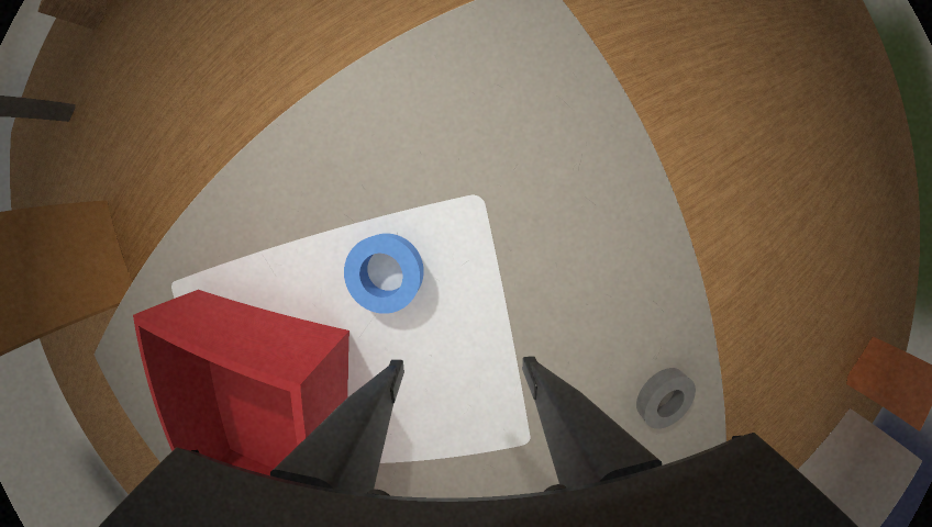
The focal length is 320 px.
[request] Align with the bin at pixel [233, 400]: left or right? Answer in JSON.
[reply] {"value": "left"}
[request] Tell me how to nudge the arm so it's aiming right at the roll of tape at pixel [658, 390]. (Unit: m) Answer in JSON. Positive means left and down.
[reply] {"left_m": -0.177, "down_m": 0.081}
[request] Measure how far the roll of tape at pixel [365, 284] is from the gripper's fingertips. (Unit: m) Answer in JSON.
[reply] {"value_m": 0.114}
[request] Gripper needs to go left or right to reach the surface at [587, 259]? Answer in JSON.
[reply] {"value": "right"}
